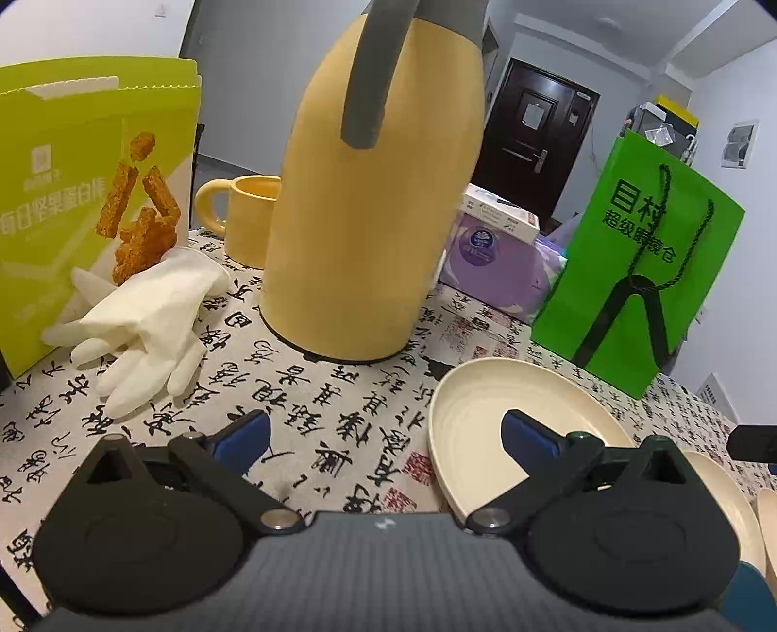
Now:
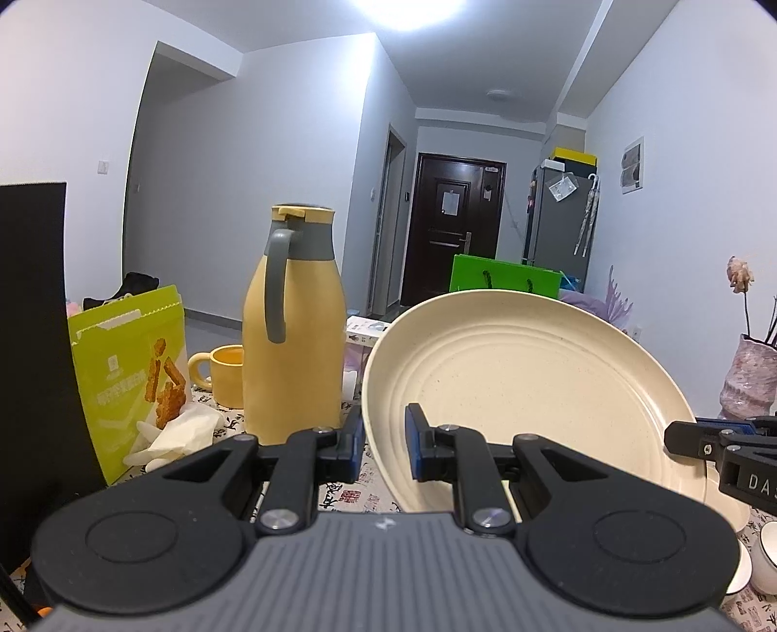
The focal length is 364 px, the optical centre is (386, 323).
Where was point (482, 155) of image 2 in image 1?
[577, 79]
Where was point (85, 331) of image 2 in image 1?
[3, 96]
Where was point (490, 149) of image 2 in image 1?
[587, 76]
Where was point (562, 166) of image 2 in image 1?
[663, 115]
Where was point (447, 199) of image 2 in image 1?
[530, 110]
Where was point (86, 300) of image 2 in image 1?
hidden
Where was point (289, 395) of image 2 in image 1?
[351, 256]
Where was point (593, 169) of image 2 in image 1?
[692, 131]
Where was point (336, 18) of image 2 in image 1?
out of view
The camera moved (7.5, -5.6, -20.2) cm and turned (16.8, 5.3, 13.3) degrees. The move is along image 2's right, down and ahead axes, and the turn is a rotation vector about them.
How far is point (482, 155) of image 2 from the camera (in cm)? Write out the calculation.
Match in image 1: (577, 79)
Lens distortion: too large to triangulate
Depth ≈ 448.5 cm
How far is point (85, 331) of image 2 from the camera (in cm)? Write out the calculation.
Match in image 1: (3, 96)
Lens distortion: too large to triangulate
Depth ≈ 27.8 cm
